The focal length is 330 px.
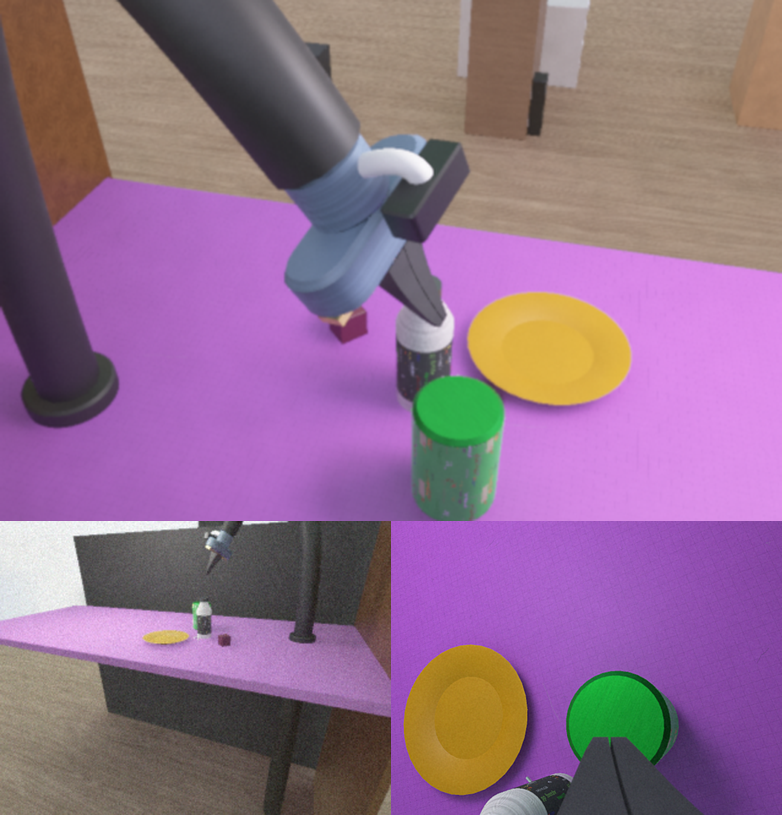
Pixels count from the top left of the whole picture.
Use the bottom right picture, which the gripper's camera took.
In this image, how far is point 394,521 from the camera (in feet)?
1.59

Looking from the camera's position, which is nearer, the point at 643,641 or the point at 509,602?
the point at 643,641

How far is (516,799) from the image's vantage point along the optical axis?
9.46 inches

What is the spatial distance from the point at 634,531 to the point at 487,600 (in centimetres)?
19.4

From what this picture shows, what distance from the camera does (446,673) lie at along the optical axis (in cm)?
39.7

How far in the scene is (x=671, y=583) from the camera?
33.6 centimetres

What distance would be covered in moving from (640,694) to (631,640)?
0.429 ft

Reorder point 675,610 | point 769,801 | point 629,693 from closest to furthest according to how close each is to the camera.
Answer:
point 629,693, point 769,801, point 675,610

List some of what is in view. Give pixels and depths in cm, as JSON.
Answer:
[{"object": "plate", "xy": [465, 719], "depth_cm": 38.5}, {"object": "can", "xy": [621, 714], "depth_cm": 22.0}]

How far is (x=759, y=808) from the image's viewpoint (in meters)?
0.28

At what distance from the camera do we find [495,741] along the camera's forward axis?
1.205 feet

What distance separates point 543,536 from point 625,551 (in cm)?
10.6

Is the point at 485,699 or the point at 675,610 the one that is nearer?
the point at 675,610

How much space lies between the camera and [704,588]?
0.33 m

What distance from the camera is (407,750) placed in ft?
1.28

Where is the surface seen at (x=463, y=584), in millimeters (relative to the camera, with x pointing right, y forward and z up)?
(-160, 423, 108)

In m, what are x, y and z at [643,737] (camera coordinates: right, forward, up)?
(0.037, 0.214, -0.045)

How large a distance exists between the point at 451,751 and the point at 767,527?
1.358 feet
